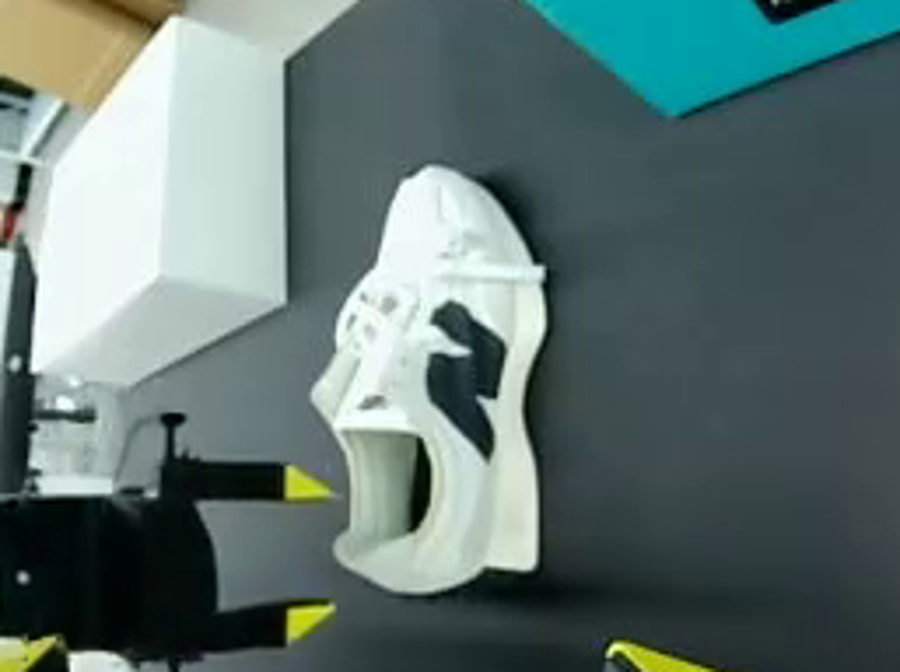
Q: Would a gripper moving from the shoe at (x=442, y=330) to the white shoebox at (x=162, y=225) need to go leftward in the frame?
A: Yes
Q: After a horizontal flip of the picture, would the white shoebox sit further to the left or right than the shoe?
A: Right
